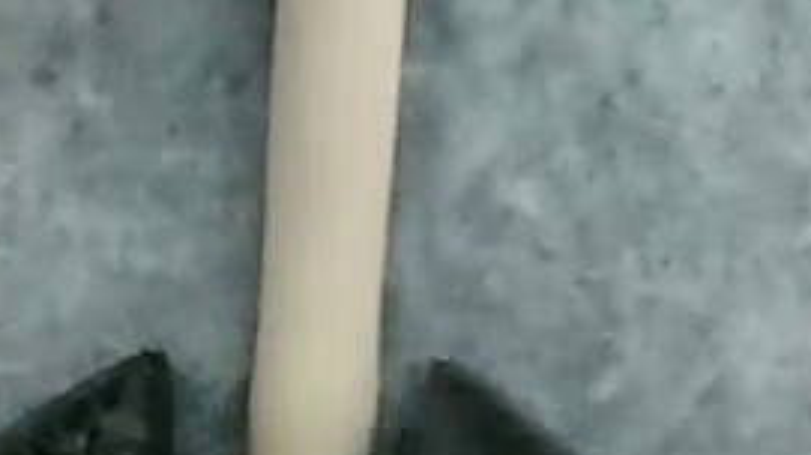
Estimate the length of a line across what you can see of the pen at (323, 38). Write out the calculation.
Actual size: about 1.1 cm
Opposite edges: (272, 34), (398, 44)
Size in the image = sqrt((398 - 272)^2 + (44 - 34)^2) = 126 px
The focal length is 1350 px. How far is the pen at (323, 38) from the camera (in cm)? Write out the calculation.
Distance from the camera = focal length * actual size / size in the image = 1350 * 1.1 / 126 = 11.8 cm
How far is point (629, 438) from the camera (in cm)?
12.7
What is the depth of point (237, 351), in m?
0.120
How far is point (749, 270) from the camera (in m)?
0.130
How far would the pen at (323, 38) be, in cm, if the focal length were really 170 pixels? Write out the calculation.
Distance from the camera = focal length * actual size / size in the image = 170 * 1.1 / 126 = 1.5 cm
